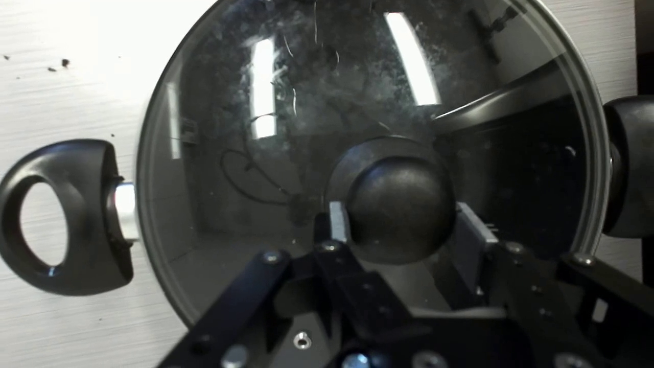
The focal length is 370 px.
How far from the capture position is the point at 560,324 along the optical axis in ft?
0.279

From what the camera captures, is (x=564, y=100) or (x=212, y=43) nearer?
(x=212, y=43)

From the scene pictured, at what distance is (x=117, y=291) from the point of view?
309 millimetres

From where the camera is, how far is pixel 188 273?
0.652 ft

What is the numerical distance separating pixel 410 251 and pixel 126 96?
25.0 cm

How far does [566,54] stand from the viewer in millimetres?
191

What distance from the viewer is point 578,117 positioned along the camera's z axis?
0.655 ft

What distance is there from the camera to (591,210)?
208 mm

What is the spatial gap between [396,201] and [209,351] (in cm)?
9.4

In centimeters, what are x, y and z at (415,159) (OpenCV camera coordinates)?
(3.6, -1.1, 15.7)

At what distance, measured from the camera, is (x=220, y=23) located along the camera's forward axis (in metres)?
0.176

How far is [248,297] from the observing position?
0.325 ft

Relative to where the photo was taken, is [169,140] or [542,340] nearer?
[542,340]

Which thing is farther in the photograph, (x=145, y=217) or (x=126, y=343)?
(x=126, y=343)

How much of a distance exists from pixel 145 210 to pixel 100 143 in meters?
0.045

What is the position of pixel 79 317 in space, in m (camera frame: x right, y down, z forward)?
(-0.205, 0.108, 0.310)

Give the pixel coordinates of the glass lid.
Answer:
[353,117]

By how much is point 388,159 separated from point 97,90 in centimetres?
24.7
